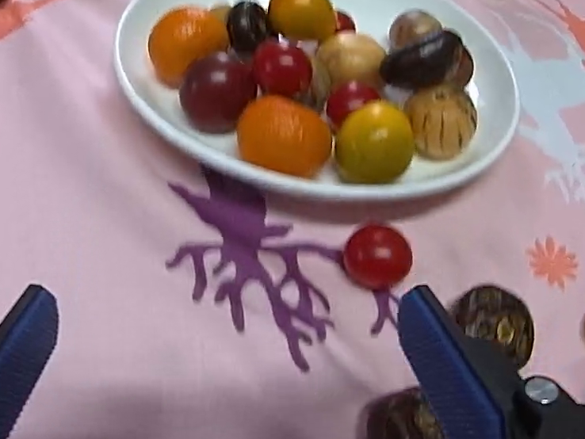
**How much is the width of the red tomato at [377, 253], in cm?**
The red tomato at [377, 253]: about 2.9 cm.

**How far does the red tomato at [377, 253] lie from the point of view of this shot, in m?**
About 0.197 m.

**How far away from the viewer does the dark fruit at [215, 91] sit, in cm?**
Depth: 24.2 cm.

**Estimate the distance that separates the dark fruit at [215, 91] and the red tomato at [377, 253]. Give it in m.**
Just about 0.111 m.

